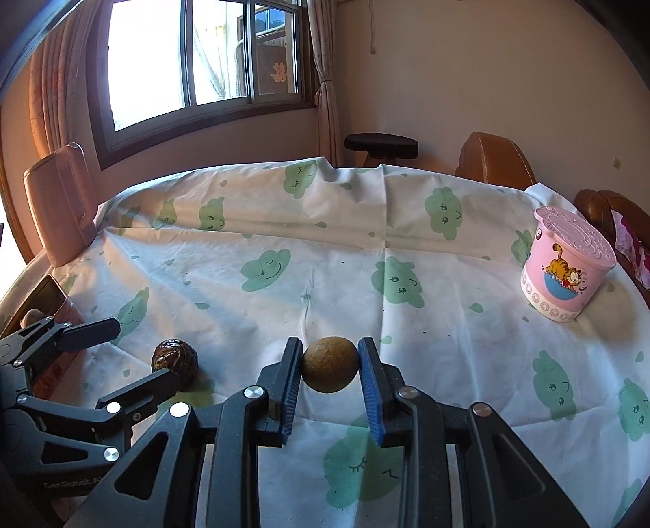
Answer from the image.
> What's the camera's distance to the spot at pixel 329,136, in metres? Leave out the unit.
1.949
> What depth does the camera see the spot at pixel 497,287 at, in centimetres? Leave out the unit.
20.5
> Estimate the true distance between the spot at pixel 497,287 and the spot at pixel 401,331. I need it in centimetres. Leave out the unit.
12.2
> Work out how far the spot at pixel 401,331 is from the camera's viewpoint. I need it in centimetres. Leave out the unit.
17.2
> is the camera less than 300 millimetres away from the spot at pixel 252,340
yes
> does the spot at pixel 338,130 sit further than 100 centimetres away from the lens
yes
